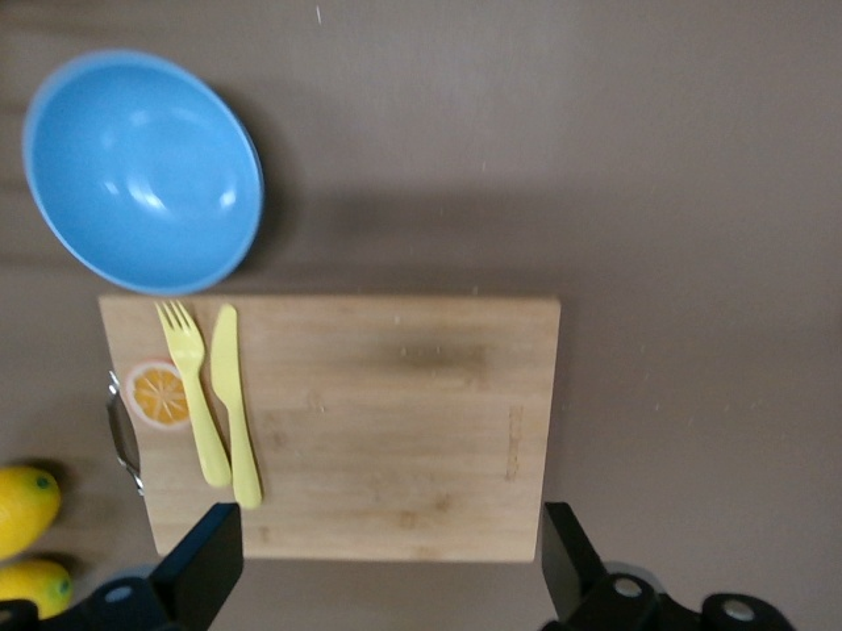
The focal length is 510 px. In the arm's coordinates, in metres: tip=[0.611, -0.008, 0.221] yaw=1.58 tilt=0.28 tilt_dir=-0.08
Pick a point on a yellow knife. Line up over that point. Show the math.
Yellow knife: at (237, 406)
Going straight down, the gripper lands at: (417, 303)
Error right in the picture ≈ -0.139 m
Error up in the picture ≈ -0.080 m
Picture right, in the arm's axes = (cos(yaw), sin(yaw)) = (cos(1.58), sin(1.58)) = (-0.009, 1.000)
Picture up, in the arm's axes = (-sin(yaw), cos(yaw)) = (-1.000, -0.009)
Move = error right · picture right + error up · picture up = -0.139 · (-0.009, 1.000) + (-0.080) · (-1.000, -0.009) = (0.081, -0.138) m
Target = tip + move = (0.611, -0.008) + (0.081, -0.138) = (0.692, -0.146) m
Length of the move = √(0.081² + (-0.138)²) = 0.160 m
Lined up before the move (within 0.02 m)? 0.160 ≥ 0.02, so no
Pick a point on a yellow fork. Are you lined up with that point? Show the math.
Yellow fork: at (192, 393)
Going straight down, the gripper lands at: (417, 303)
Error right in the picture ≈ -0.169 m
Error up in the picture ≈ -0.065 m
Picture right, in the arm's axes = (cos(yaw), sin(yaw)) = (cos(1.58), sin(1.58)) = (-0.009, 1.000)
Picture up, in the arm's axes = (-sin(yaw), cos(yaw)) = (-1.000, -0.009)
Move = error right · picture right + error up · picture up = -0.169 · (-0.009, 1.000) + (-0.065) · (-1.000, -0.009) = (0.067, -0.168) m
Target = tip + move = (0.611, -0.008) + (0.067, -0.168) = (0.678, -0.176) m
Length of the move = √(0.067² + (-0.168)²) = 0.181 m
Lined up (within 0.02 m)? 0.181 ≥ 0.02, so no
